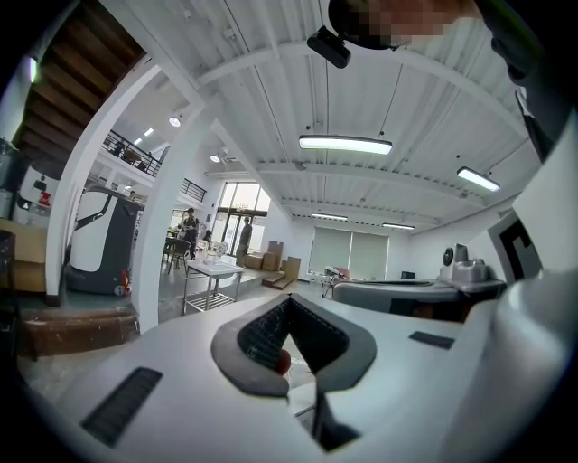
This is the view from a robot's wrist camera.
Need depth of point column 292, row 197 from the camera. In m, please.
4.163
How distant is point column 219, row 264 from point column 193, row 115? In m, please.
2.010
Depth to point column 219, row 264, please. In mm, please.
1889
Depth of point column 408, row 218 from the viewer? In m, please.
3.369
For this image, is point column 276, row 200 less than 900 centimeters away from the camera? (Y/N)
Y
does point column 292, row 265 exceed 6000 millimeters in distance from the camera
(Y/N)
N
